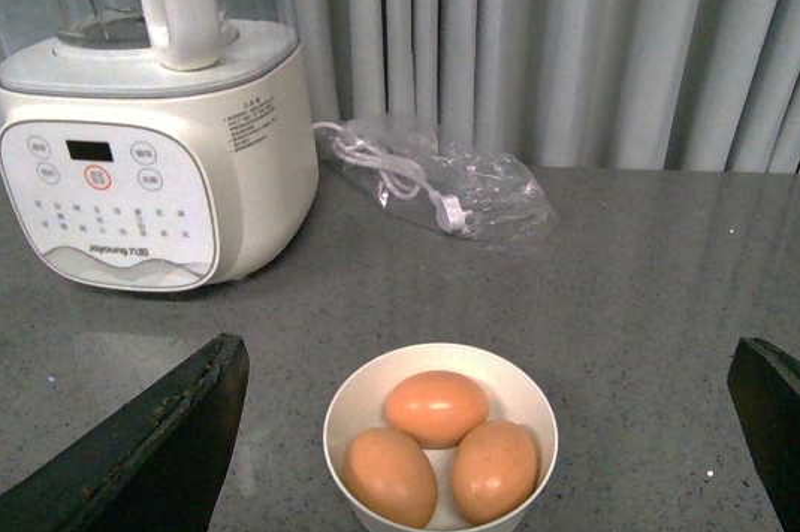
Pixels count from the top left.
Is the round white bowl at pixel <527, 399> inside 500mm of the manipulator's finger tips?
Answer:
Yes.
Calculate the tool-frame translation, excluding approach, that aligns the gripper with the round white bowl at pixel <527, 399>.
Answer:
Right 44mm; down 177mm.
